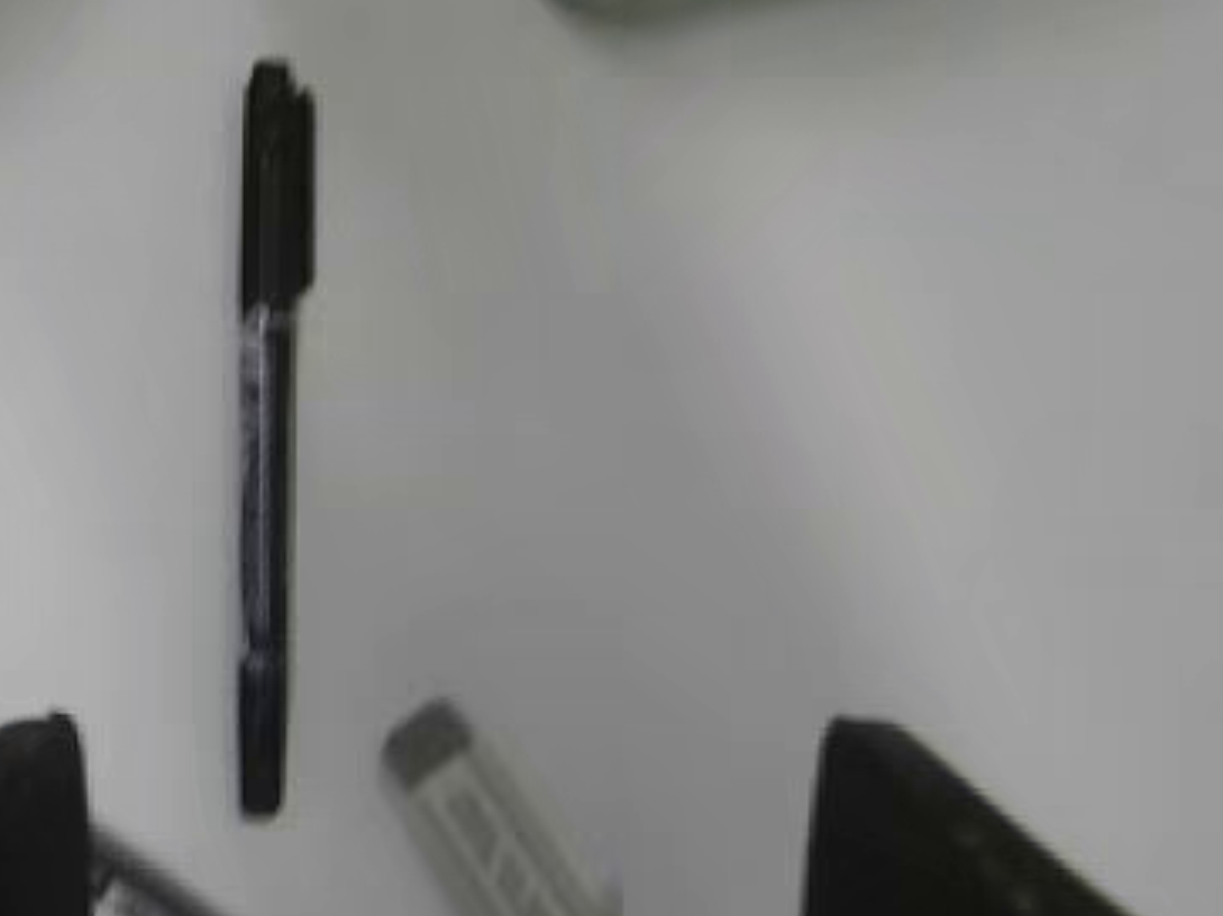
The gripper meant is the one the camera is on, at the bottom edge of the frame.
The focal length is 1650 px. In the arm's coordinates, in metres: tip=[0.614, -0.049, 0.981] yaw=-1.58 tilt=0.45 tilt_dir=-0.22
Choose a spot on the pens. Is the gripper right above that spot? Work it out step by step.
Pens: pixel (264, 459)
Going straight down, the gripper lands at: (316, 653)
Gap right in the image ≈ -0.011 m
Gap up in the image ≈ 0.038 m
Image right, in the arm's axes = (cos(yaw), sin(yaw)) = (cos(-1.58), sin(-1.58)) = (-0.009, -1.000)
Image up, in the arm's axes = (-sin(yaw), cos(yaw)) = (1.000, -0.009)
Move = gap right × image right + gap up × image up = -0.011 × (-0.009, -1.000) + 0.038 × (1.000, -0.009) = (0.038, 0.011) m
New position = tip + move = (0.614, -0.049) + (0.038, 0.011) = (0.652, -0.038) m
Distance to move = √(0.038² + 0.011²) = 0.040 m
Lined up (within 0.02 m)? 0.040 ≥ 0.02, so no
